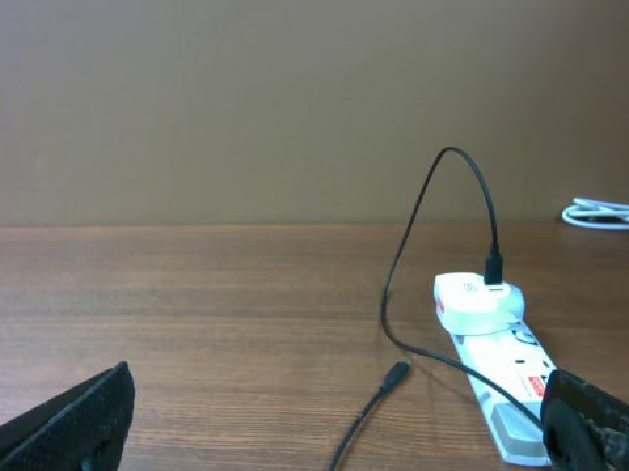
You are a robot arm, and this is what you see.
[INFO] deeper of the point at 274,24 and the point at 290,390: the point at 274,24
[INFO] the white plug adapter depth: 33.7 centimetres
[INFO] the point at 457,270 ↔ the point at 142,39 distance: 48.9 centimetres
